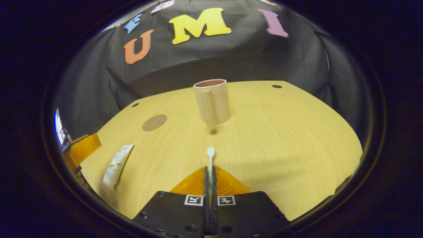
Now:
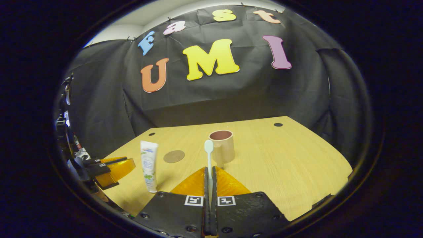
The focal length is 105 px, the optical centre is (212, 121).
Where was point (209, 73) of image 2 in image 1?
[197, 35]
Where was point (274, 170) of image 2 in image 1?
[285, 131]
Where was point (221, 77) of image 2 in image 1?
[211, 38]
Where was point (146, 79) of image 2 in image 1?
[129, 52]
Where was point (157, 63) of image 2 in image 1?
[141, 36]
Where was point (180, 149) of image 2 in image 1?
[162, 113]
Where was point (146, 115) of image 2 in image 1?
[130, 87]
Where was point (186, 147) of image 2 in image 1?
[170, 110]
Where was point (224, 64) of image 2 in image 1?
[214, 27]
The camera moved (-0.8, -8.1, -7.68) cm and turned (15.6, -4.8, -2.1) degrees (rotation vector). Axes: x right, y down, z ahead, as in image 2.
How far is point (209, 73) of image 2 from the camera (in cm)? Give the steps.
Same point in image 1: (197, 35)
Lens distortion: too large to triangulate
Depth ≈ 59.5 cm
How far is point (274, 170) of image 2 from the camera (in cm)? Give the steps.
Same point in image 1: (285, 131)
Lens distortion: too large to triangulate
Depth ≈ 24.1 cm
